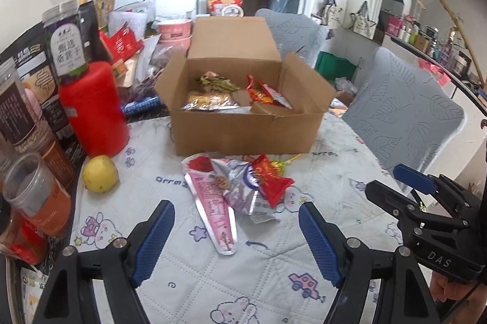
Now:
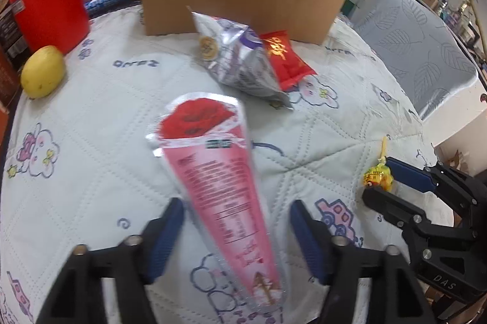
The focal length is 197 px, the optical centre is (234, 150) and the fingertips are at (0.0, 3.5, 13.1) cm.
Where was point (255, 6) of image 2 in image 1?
[254, 137]
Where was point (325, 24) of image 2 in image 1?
[310, 138]
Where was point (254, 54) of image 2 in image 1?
[253, 193]
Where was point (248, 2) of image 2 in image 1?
[249, 137]
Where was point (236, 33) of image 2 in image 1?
[241, 170]
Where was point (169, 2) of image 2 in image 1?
[193, 136]
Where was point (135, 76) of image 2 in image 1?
[173, 193]
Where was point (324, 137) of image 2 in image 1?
[297, 235]
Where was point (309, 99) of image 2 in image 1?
[290, 208]
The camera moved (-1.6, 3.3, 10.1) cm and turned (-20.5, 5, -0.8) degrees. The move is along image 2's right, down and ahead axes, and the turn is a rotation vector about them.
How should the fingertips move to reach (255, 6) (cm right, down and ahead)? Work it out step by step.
Same point in image 1: (254, 137)
Lens distortion: too large to triangulate
Estimated depth ~ 16.6 cm
Right of the camera ~ 2.2 cm
Down from the camera ~ -15.3 cm
Offset = (right, down, depth) - fingertips = (2.2, -15.3, 16.6) - (0.0, 3.5, 13.1) = (2.2, -18.8, 3.5) cm
Would the fingertips close on that exact spot? no
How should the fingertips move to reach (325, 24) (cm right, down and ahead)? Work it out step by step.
Same point in image 1: (310, 138)
Lens distortion: too large to triangulate
Estimated depth ~ 19.2 cm
Right of the camera ~ 11.5 cm
Down from the camera ~ -16.0 cm
Offset = (right, down, depth) - fingertips = (11.5, -16.0, 19.2) - (0.0, 3.5, 13.1) = (11.5, -19.5, 6.1) cm
Would the fingertips close on that exact spot? no
